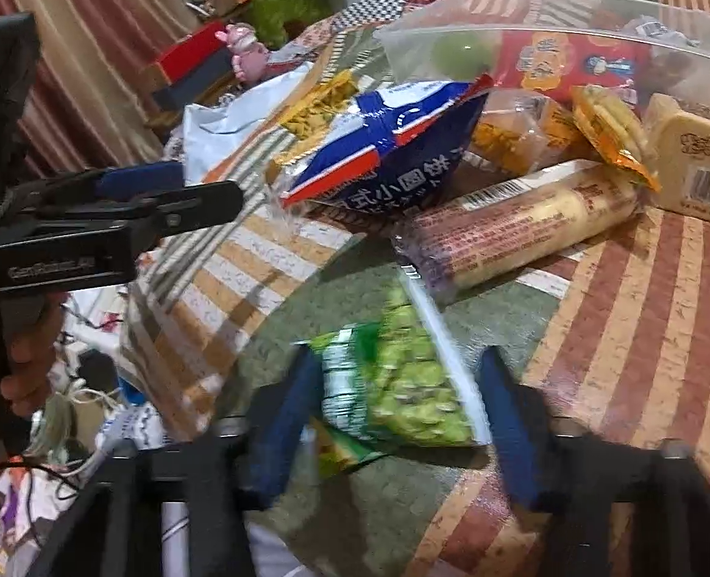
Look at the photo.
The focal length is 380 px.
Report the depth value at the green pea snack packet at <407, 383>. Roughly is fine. 10 cm.
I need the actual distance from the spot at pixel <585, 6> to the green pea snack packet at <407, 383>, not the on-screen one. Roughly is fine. 35 cm.
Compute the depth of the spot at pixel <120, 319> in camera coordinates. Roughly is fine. 60 cm.
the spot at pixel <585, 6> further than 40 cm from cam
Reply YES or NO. NO.
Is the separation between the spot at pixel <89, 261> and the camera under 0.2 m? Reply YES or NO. YES.
